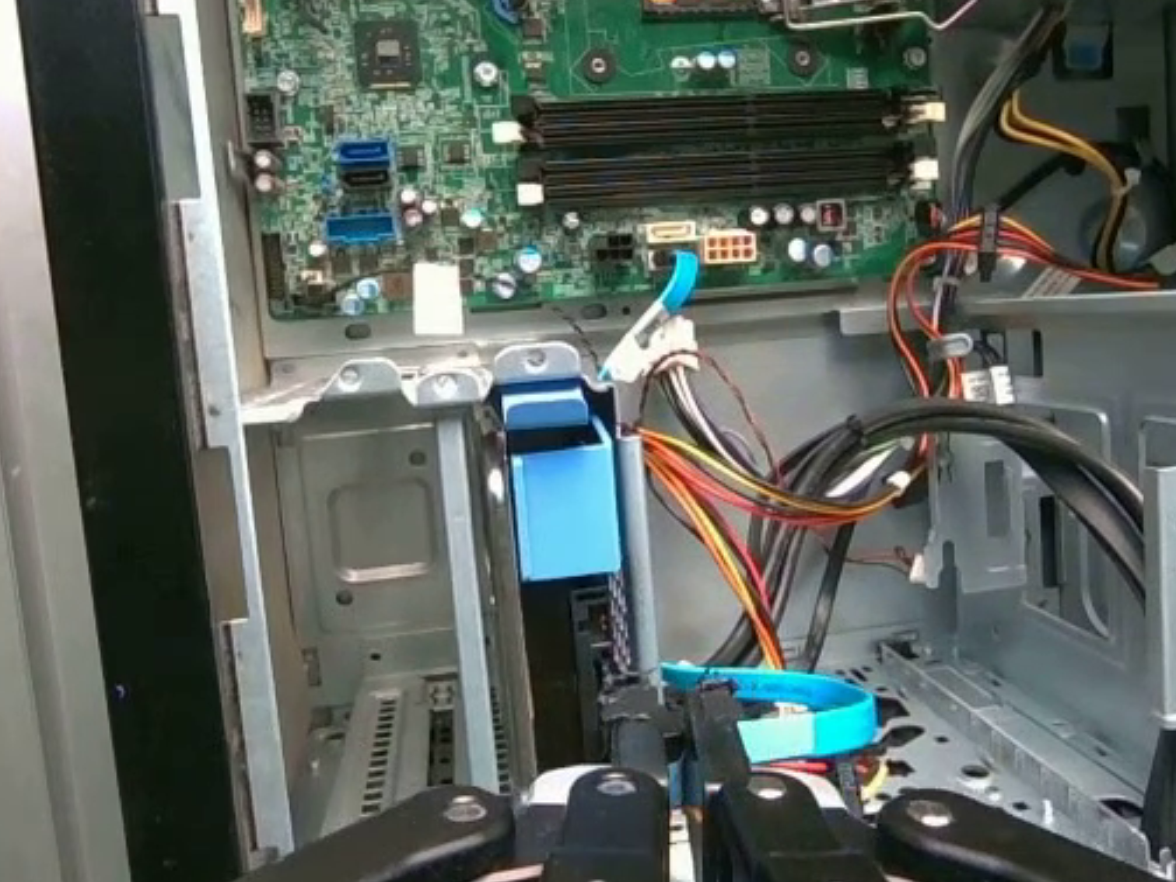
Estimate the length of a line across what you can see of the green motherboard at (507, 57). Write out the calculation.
True span ≈ 24.6 cm
Edges: (244, 68), (925, 40)
Apparent span = √((925 − 244)² + (68 − 40)²) = 682 px
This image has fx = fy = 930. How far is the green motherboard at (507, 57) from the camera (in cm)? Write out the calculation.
Depth = focal length × true span ÷ apparent span = 930 × 24.6 ÷ 682 = 33.5 cm
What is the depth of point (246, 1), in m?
0.308
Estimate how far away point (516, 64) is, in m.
0.324
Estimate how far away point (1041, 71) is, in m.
0.366
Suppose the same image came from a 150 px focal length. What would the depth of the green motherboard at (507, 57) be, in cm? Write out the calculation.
Depth = focal length × true span ÷ apparent span = 150 × 24.6 ÷ 682 = 5.4 cm
